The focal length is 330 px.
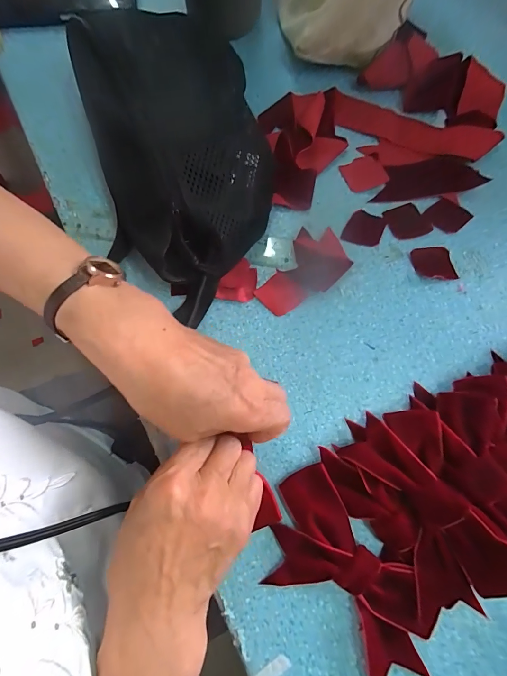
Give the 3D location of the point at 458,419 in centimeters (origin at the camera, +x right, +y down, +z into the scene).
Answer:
(15.6, 6.2, 25.0)

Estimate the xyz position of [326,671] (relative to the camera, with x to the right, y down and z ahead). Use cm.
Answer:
(5.0, 22.8, 22.5)

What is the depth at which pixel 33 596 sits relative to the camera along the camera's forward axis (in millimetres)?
162

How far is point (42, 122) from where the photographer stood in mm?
336

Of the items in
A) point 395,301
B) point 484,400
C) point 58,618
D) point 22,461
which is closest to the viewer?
point 58,618

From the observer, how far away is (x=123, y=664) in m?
0.171

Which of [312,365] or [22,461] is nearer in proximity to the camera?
[22,461]

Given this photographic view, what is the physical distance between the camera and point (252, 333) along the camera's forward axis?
0.285 metres

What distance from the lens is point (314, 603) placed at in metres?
0.235

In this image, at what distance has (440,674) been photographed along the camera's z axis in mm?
224

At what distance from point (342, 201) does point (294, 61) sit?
7.14 inches

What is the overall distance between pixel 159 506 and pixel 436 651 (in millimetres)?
222

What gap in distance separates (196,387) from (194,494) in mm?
63

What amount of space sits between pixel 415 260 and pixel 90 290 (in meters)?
0.266

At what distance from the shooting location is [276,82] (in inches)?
13.76

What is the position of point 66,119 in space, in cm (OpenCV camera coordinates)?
(-19.1, -22.3, 33.6)

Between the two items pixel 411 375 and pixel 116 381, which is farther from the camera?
pixel 411 375

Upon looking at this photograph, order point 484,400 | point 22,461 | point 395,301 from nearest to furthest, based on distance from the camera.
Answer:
point 22,461 → point 484,400 → point 395,301

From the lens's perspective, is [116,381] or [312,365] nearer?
[116,381]

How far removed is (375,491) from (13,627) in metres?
0.216

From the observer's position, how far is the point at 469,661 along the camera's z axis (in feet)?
0.743

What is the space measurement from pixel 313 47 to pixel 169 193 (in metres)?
0.223

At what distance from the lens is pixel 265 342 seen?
0.927 feet
